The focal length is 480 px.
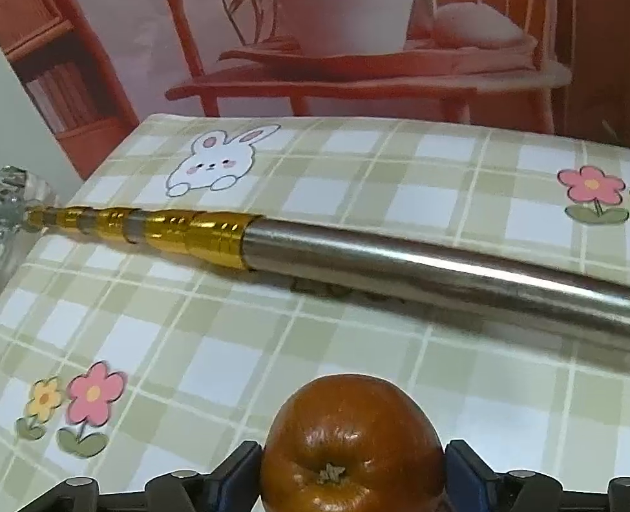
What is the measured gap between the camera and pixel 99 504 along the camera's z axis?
0.08 meters

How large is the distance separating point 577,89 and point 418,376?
15.29 inches

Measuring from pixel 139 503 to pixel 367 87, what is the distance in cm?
48.9

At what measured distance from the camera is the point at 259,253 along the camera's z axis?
24.3cm

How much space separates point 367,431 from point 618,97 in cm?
46.5

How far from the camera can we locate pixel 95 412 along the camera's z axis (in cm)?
22.6

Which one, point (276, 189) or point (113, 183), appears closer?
point (276, 189)

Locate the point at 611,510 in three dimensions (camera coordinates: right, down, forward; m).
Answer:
(0.053, 0.043, 0.065)

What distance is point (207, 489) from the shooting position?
96 mm

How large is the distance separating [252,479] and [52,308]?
0.791 feet

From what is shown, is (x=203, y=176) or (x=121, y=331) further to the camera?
(x=203, y=176)

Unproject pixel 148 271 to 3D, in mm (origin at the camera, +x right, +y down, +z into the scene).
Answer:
(-103, 7, 287)

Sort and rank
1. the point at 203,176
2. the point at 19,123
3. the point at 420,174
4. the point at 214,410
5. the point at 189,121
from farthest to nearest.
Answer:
1. the point at 19,123
2. the point at 189,121
3. the point at 203,176
4. the point at 420,174
5. the point at 214,410

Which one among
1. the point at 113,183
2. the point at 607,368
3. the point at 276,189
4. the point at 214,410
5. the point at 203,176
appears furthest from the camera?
the point at 113,183

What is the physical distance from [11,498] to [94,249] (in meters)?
0.18

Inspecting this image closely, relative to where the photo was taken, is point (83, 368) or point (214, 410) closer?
point (214, 410)

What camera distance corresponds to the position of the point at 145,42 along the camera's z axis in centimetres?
53.0

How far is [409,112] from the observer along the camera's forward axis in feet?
1.66

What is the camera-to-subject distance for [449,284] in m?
0.20

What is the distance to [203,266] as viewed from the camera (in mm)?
276

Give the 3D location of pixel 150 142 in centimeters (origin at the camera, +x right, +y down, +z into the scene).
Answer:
(-15.0, -10.7, 41.8)

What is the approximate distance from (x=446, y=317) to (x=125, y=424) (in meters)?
0.16

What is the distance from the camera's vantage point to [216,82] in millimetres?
560
